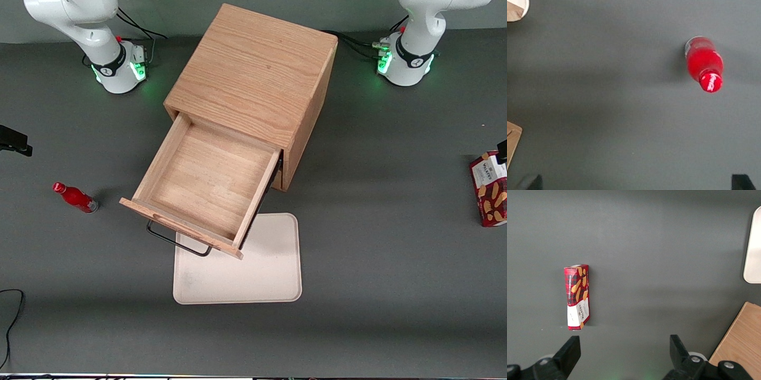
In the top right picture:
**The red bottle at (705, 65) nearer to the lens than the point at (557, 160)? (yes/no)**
Yes

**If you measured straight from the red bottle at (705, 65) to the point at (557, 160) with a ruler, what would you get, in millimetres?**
Around 397 millimetres

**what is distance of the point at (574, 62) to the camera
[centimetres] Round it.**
Around 60 centimetres

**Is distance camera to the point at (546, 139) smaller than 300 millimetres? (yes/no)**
No

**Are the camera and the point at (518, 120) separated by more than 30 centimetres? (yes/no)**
Yes

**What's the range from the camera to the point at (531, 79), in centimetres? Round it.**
Around 62 centimetres

